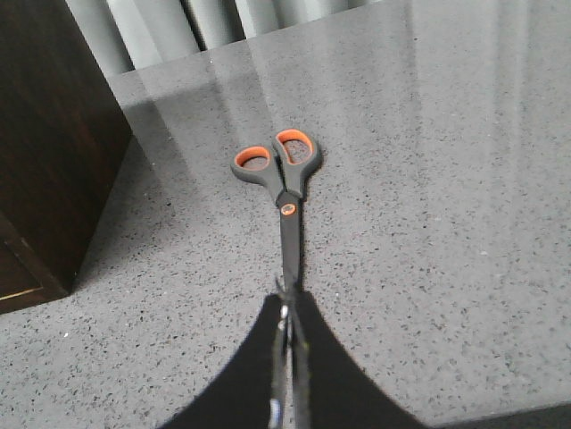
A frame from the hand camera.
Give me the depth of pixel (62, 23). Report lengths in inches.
15.4 inches.
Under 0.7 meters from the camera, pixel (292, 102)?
Yes.
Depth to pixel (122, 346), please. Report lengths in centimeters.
26.6 centimeters.
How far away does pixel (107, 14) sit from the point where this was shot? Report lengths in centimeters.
67.1 centimeters.
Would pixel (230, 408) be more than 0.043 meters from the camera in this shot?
Yes.
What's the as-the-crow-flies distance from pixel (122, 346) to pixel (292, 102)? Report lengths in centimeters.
30.9 centimeters.
